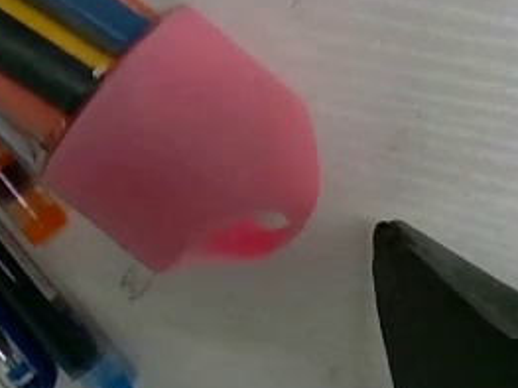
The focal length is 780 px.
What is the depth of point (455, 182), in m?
0.15
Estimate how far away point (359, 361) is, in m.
0.16
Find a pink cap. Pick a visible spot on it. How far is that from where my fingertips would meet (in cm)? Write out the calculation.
Where the fingertips would meet: at (167, 240), depth ~ 14.9 cm
Pink cap: at (182, 164), depth ~ 12.4 cm
Forward = object depth - fingertip depth = 12.4 - 14.9 = -2.5 cm
Right of the fingertips ~ 0.3 cm
Down from the fingertips ~ -1.5 cm
Total distance = sqrt(forward**2 + right**2 + down**2) = sqrt((-2.5)**2 + 0.3**2 + (-1.5)**2) = 2.9 cm
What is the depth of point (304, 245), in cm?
16.2
